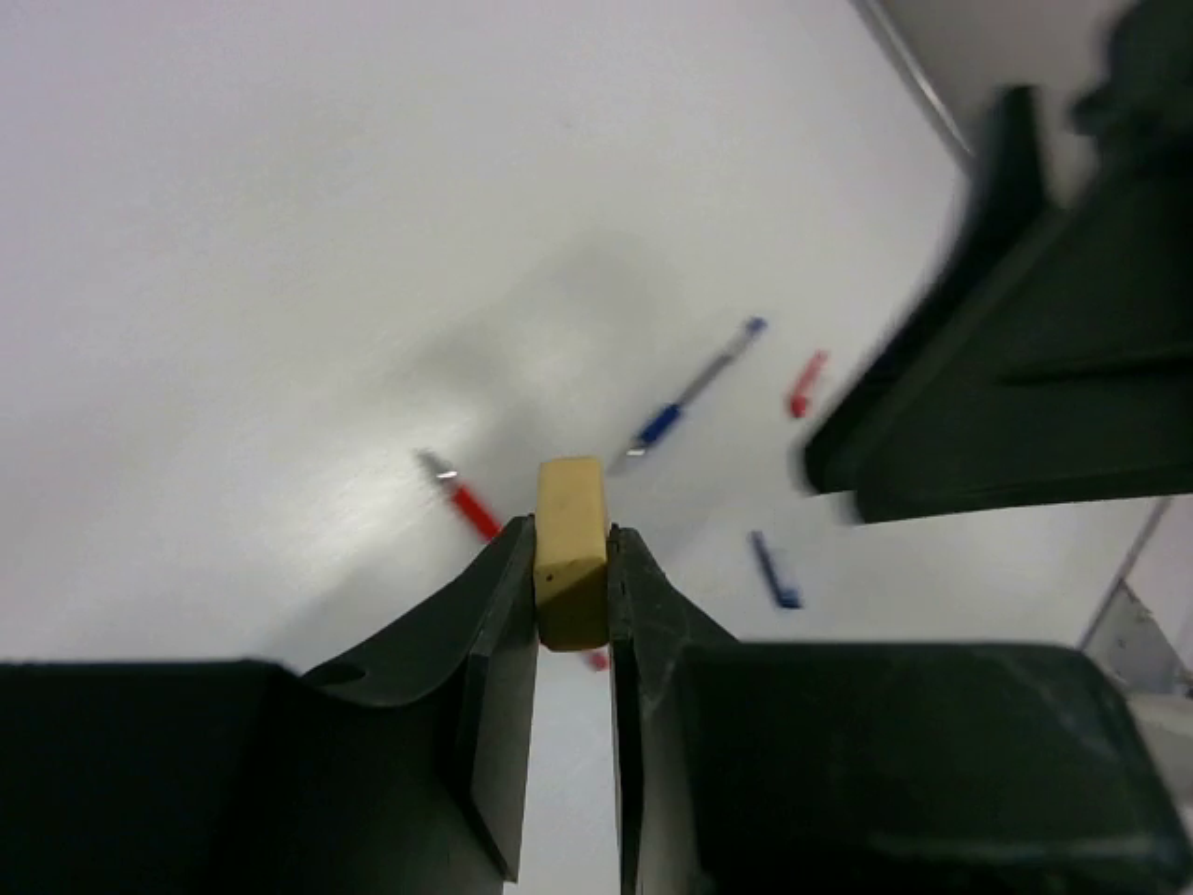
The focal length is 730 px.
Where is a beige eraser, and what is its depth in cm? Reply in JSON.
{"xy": [571, 528], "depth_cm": 12.9}
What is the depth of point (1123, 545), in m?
0.55
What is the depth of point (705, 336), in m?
0.42
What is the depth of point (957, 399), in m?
0.13
